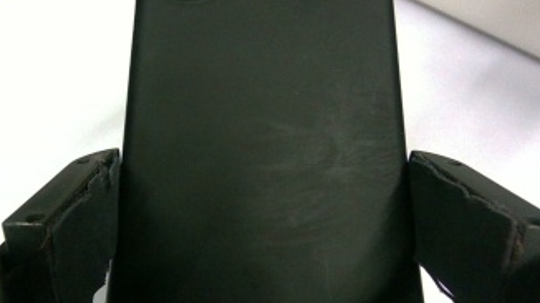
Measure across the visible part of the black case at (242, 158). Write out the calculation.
Real size ≈ 7.6 cm
Edges: (124, 159), (405, 157)
Size in pixels = √((405 − 124)² + (159 − 157)²) = 281 px
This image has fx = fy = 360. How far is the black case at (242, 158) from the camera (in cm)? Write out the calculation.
Depth = focal length × real size / size in pixels = 360 × 7.6 / 281 = 9.7 cm
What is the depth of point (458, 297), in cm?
7.7
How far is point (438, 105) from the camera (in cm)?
22.4
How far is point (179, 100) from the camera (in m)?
0.101
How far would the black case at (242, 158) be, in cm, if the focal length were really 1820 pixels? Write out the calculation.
Depth = focal length × real size / size in pixels = 1820 × 7.6 / 281 = 49.2 cm
